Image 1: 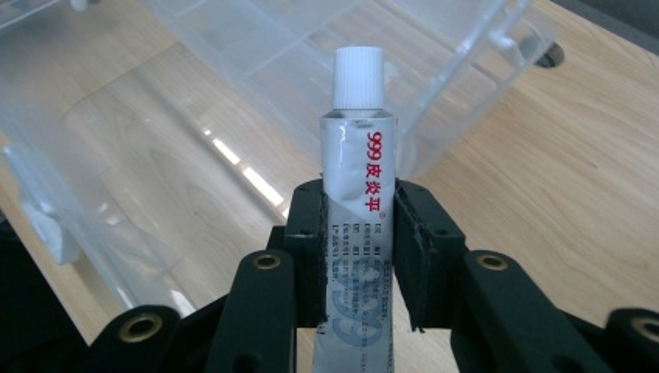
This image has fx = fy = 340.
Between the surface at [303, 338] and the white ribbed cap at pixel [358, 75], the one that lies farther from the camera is the surface at [303, 338].
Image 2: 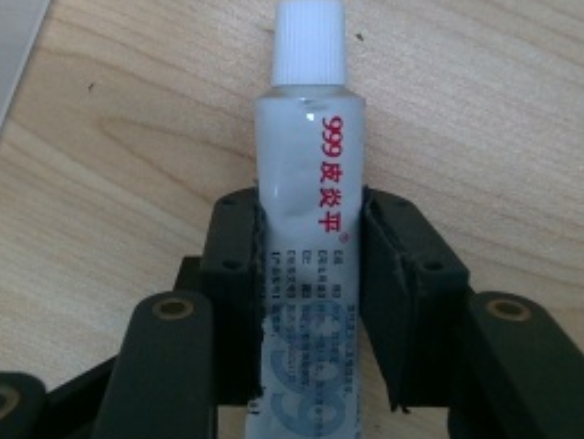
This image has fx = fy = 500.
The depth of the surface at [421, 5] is eleven centimetres.
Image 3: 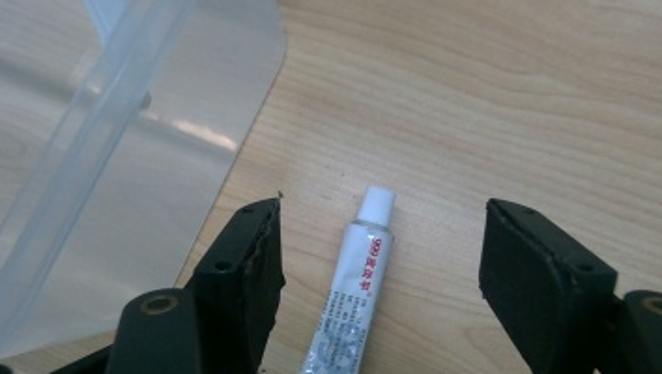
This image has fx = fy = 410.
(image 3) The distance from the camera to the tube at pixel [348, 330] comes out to sixteen centimetres.
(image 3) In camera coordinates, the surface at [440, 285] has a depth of eighteen centimetres.
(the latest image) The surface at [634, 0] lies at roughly twenty-one centimetres from the camera.
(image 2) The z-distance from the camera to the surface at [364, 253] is nine centimetres.
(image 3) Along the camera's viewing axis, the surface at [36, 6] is twenty-three centimetres out.
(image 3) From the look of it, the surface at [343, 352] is sixteen centimetres from the camera.
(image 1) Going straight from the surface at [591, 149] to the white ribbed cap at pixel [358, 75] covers thirty-five centimetres.
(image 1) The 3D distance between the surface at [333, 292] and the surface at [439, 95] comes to thirty-one centimetres.
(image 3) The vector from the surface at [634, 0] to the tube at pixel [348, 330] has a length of twenty-two centimetres.
